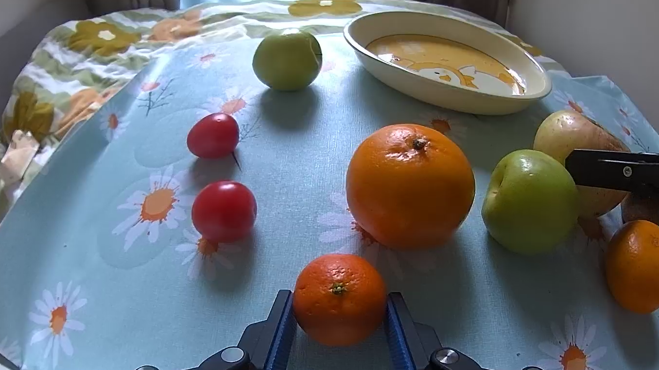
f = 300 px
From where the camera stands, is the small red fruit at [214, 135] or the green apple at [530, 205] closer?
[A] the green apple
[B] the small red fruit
A
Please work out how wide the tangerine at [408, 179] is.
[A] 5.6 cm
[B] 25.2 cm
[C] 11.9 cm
A
